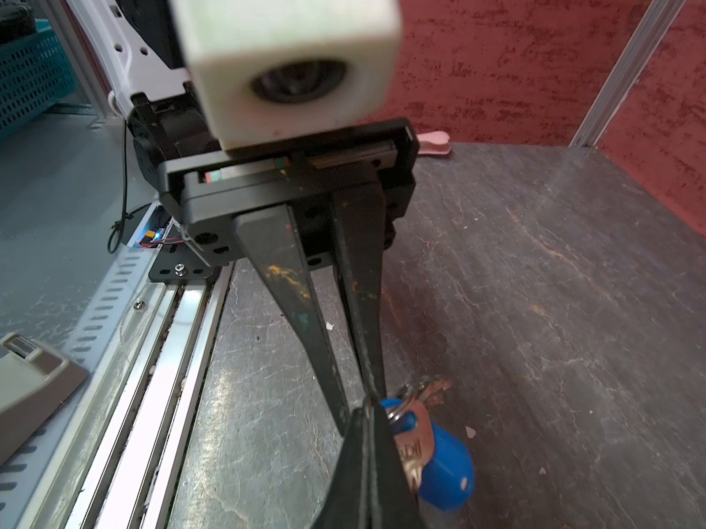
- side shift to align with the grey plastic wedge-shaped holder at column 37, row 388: 0.248 m to the left
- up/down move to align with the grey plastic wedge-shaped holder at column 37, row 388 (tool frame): 0.094 m down
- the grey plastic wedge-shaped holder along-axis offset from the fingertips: 0.095 m
